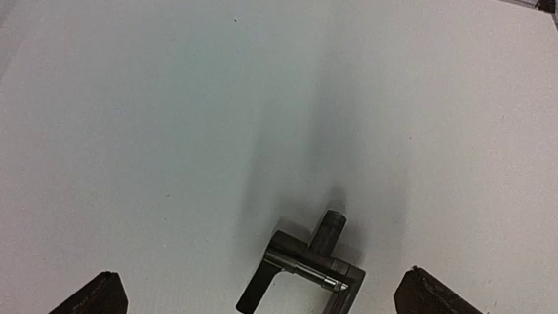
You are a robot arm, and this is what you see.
[INFO] depth reading for the dark metal faucet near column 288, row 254: 0.26 m
